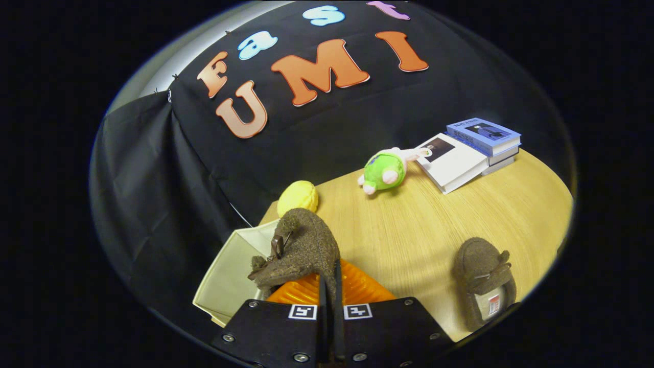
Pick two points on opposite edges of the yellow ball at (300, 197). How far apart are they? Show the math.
True size: about 14.2 cm
Opposite edges: (277, 201), (318, 194)
Size in the image = sqrt((318 - 277)^2 + (201 - 194)^2) = 42 px
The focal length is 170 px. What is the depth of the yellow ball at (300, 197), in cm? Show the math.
Distance from the camera = focal length * true size / size in the image = 170 * 14.2 / 42 = 57.5 cm
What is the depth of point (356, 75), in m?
0.53
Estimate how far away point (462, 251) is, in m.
0.19
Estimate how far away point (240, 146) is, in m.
0.78
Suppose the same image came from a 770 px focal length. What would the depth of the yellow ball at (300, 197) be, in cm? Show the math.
Distance from the camera = focal length * true size / size in the image = 770 * 14.2 / 42 = 260.3 cm
